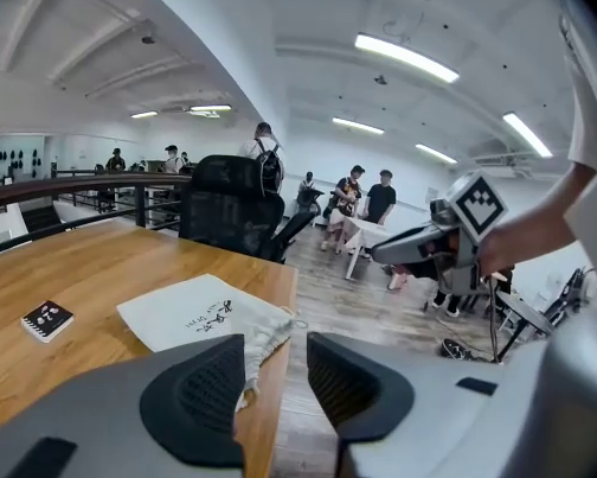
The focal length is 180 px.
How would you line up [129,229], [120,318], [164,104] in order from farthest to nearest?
[164,104], [129,229], [120,318]

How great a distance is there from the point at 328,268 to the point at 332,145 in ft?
13.32

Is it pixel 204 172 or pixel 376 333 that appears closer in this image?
pixel 204 172

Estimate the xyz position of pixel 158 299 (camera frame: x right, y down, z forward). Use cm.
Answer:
(-27.9, 12.1, 28.1)

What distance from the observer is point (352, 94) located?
343.6 centimetres

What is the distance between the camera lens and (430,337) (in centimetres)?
155.7

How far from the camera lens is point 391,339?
1.46 metres

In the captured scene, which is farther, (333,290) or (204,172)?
(333,290)

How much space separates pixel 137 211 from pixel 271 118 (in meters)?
3.25

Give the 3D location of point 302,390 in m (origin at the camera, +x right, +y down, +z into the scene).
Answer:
(0.048, 0.875, 0.837)

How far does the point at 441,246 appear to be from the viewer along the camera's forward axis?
206 mm

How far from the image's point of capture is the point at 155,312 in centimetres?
25.4

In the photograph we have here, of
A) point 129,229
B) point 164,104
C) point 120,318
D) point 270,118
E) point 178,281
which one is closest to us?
point 120,318

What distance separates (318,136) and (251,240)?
5.34m

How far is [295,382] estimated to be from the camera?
88.5 cm

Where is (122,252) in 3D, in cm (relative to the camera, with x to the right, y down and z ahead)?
(-58.5, 3.7, 43.0)

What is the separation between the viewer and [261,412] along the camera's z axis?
0.580 ft

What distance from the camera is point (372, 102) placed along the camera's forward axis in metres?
3.56

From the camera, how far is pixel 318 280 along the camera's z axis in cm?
227.1

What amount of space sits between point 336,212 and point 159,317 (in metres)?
3.30

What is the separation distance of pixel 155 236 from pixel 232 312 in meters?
0.59

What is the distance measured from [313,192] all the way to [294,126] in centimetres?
475.8

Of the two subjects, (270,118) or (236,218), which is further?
(270,118)
